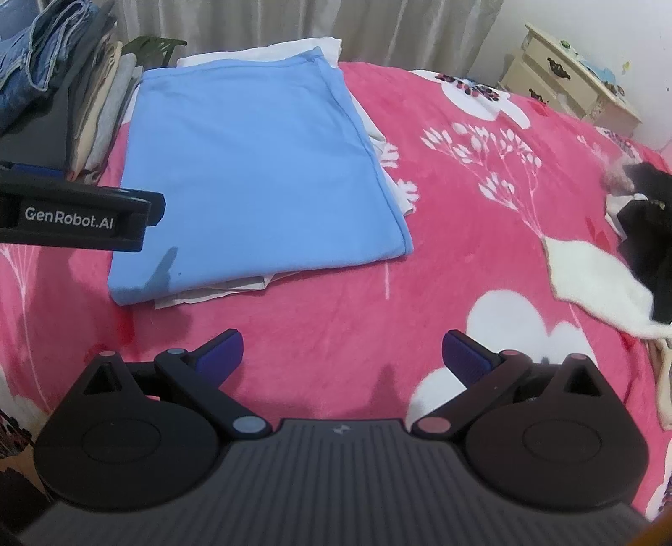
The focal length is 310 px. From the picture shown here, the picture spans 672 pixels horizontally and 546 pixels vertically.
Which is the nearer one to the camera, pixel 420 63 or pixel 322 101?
pixel 322 101

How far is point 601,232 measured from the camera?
37.1 centimetres

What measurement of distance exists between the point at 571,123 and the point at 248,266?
0.759 m

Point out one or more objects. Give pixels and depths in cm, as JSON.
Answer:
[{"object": "pink bed", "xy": [441, 269], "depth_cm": 28.4}, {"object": "white cloth", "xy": [219, 292], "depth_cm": 23.4}]

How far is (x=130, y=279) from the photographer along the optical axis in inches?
8.00

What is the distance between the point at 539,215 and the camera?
0.352 meters

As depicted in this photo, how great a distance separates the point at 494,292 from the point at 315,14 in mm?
1176

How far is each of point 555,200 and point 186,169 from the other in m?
0.470

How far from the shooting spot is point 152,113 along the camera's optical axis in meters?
0.277

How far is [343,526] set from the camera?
3.4 cm

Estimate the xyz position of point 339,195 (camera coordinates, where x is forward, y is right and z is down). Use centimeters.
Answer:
(27.5, -0.3, -6.5)

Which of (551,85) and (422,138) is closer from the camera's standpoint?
(422,138)

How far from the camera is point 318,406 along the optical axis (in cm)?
21.4

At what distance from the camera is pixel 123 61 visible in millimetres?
287

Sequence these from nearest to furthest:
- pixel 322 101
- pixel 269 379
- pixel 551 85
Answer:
1. pixel 269 379
2. pixel 322 101
3. pixel 551 85

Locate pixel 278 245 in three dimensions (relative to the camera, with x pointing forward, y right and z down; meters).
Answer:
(0.241, -0.050, -0.018)

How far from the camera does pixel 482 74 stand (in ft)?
3.894

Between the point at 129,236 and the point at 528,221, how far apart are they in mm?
400
